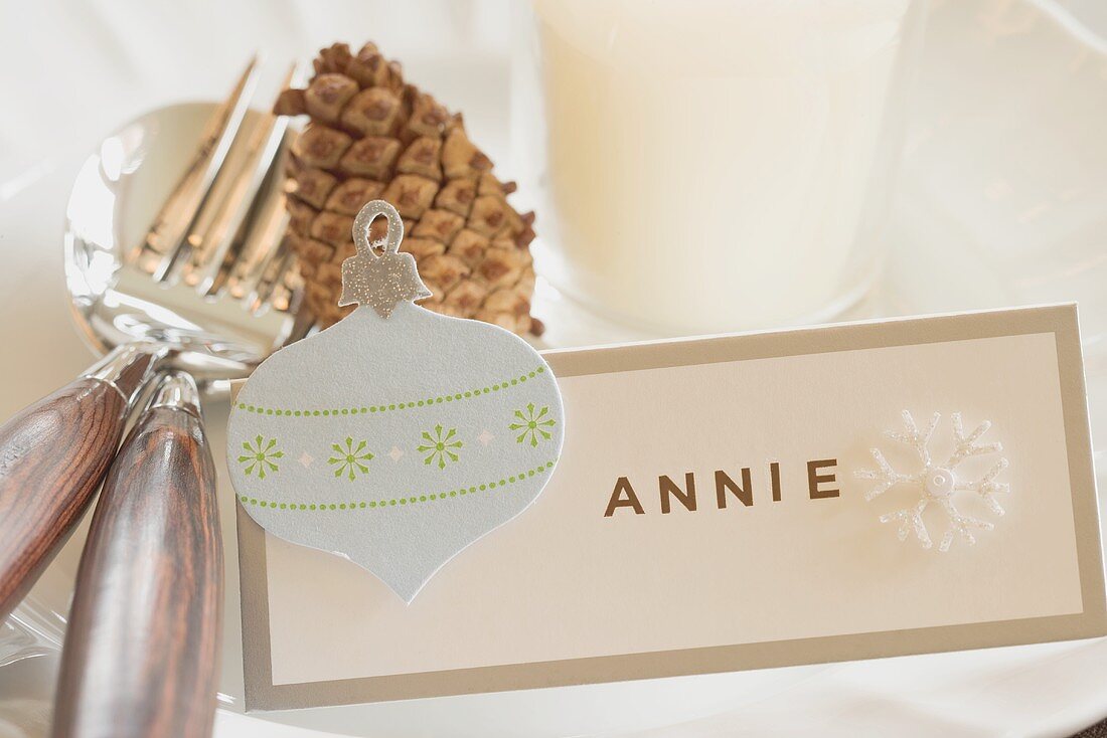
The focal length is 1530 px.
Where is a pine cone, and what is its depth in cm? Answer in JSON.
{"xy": [416, 183], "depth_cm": 24.8}
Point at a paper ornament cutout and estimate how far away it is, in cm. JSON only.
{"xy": [393, 426], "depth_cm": 19.2}
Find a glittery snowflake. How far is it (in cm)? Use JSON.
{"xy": [938, 481], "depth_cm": 19.4}
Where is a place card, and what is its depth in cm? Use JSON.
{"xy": [737, 518], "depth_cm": 19.7}
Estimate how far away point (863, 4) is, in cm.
23.4
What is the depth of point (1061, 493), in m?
0.20
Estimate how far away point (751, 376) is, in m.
0.20
